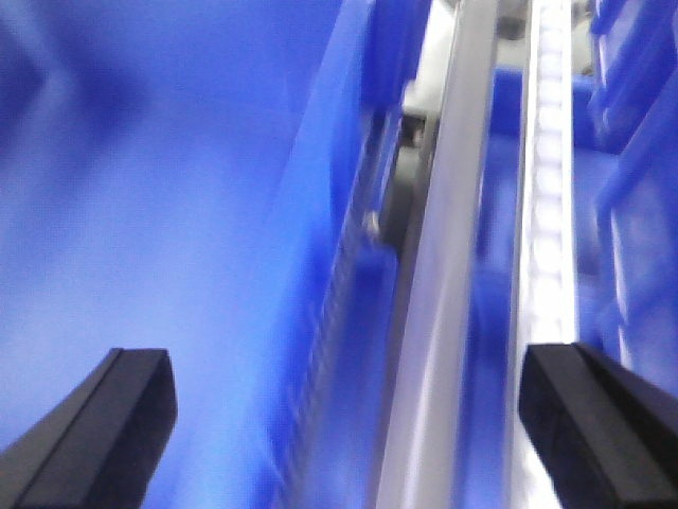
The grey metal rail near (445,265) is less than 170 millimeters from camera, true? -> No.
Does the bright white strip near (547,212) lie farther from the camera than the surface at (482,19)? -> No.
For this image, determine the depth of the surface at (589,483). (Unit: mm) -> 80 millimeters.
